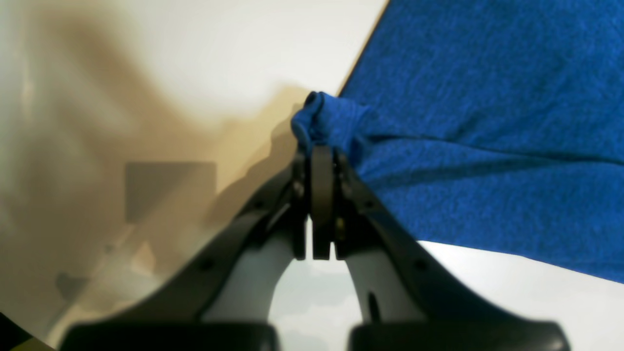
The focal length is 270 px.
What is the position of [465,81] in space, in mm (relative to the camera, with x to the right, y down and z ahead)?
(84, -55, 149)

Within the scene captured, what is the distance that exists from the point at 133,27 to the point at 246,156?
90 mm

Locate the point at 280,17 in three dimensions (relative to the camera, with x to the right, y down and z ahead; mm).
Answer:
(-19, -83, 136)

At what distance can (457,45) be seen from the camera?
0.145 meters

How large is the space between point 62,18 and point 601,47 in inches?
11.51

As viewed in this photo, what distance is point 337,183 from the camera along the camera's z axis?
0.104 meters

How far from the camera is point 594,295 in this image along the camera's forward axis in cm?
16.1

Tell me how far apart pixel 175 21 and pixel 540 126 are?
0.694ft

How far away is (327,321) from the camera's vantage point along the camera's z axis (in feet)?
0.472

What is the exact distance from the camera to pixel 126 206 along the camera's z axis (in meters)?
0.143

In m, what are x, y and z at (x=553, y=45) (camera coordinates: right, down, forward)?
(0.131, -0.074, 0.144)

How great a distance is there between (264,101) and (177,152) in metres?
0.054

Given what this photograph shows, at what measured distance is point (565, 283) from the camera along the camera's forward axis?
161mm

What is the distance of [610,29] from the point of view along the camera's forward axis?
0.464ft

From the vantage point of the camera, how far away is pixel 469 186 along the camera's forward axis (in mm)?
158

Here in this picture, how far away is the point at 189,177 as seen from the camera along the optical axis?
0.463 feet

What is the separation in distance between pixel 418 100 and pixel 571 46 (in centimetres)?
8.9

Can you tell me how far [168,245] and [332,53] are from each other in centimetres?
13.4
